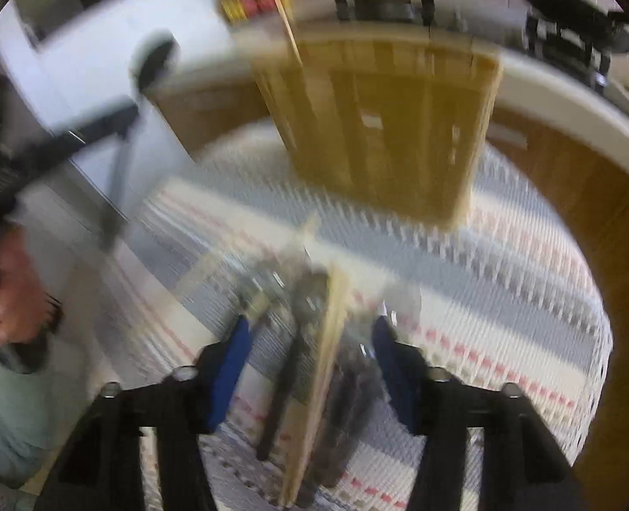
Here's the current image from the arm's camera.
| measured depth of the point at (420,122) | 5.5in |
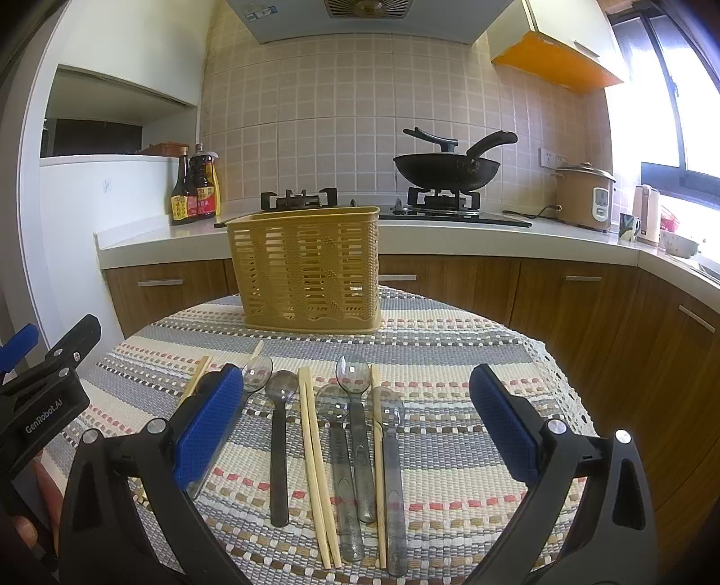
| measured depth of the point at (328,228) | 11.3in |
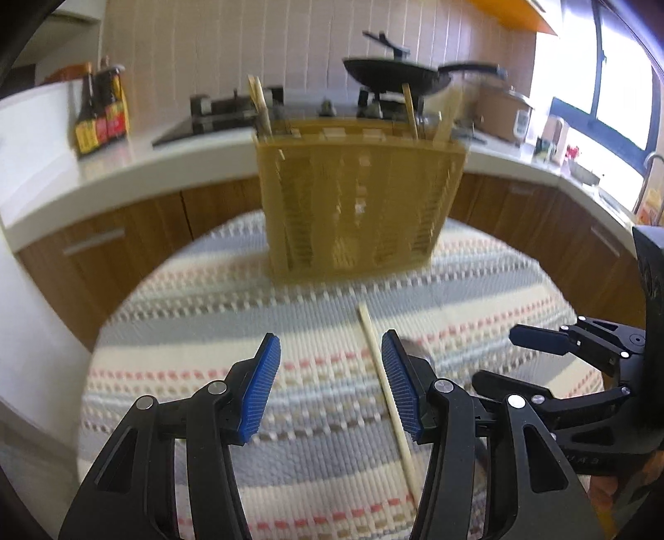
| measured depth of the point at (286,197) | 7.4in |
